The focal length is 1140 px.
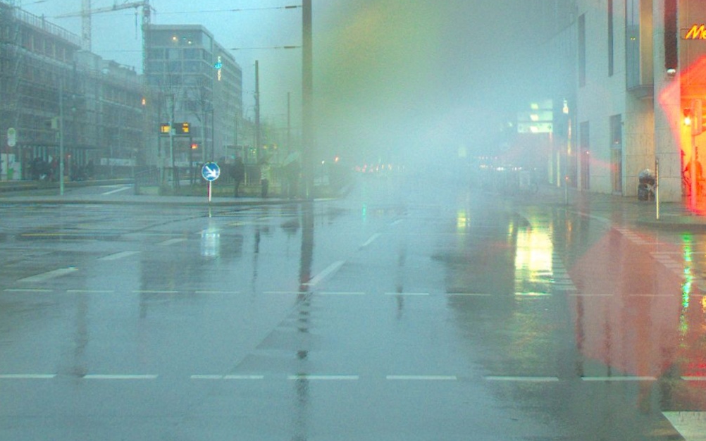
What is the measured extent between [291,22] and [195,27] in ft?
10.7

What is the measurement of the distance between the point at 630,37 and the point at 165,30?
25463 millimetres

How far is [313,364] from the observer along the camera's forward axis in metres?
8.47

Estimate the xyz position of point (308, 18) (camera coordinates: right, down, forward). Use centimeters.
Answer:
(-178, -772, 4557)

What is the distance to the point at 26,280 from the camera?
14081 mm

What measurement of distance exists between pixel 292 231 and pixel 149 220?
7048 mm

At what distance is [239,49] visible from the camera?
45.9 metres

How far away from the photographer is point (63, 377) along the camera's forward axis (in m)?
8.22

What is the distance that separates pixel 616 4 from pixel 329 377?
49698mm

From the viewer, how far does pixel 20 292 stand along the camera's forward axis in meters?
13.0

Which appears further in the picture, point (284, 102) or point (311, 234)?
point (311, 234)

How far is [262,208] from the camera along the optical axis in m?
40.0

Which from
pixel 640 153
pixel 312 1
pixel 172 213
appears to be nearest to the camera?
pixel 172 213

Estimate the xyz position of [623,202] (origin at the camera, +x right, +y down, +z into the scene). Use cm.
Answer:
(1337, -82, 5555)

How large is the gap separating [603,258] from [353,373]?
4925 centimetres

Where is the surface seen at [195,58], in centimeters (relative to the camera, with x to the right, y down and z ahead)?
(-536, -529, 3929)

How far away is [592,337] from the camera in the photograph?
5562cm

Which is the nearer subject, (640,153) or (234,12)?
(234,12)

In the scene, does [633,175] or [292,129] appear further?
[633,175]

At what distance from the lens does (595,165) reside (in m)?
57.3

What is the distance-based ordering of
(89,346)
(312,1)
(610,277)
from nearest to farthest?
(89,346), (312,1), (610,277)

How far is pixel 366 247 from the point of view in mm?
19223

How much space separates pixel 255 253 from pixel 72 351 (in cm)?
3091
